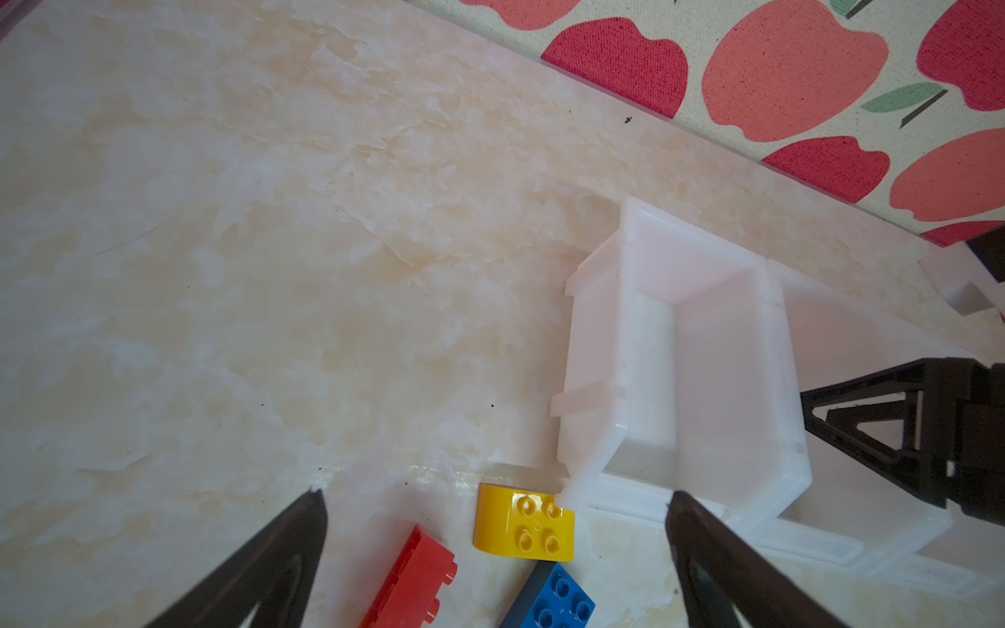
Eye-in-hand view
Compute the real length of the curved yellow brick at column 521, row 526. A rough figure will do. Tell me briefly.
=> 59 mm or so.
Work out how far the blue brick at column 553, row 603 is from the curved yellow brick at column 521, row 526. A rough figure will do. Tell me briefly.
=> About 39 mm apart.
how far away is the curved yellow brick at column 521, row 526 from the camera in this shot
A rough figure will do. Tell me briefly.
=> About 201 mm.
How far is the blue brick at column 553, row 603 from me, looking through this camera? A rough figure will do. Tell me briefly.
=> Estimated at 193 mm.
